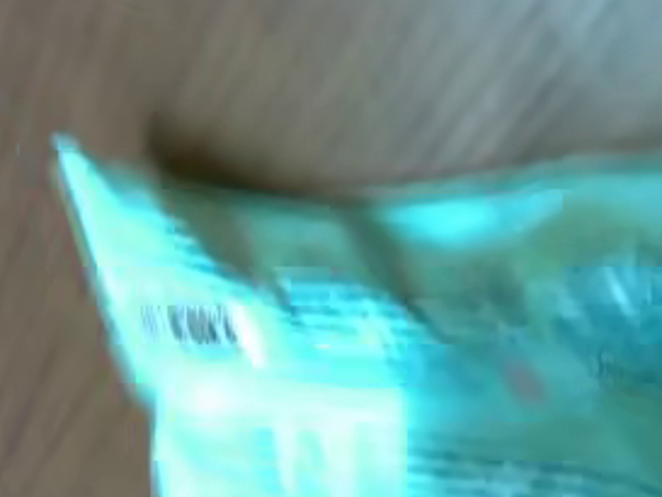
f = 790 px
Camera distance of the spot at pixel (323, 59), in centimeters? 14.7
So how far away from us is the spot at pixel (175, 284) in this picture, in centimeters? 15.2
which is deeper the spot at pixel (275, 136) or the spot at pixel (527, 95) spot at pixel (275, 136)
Is the spot at pixel (299, 216) further away from the camera than the spot at pixel (95, 408)? No
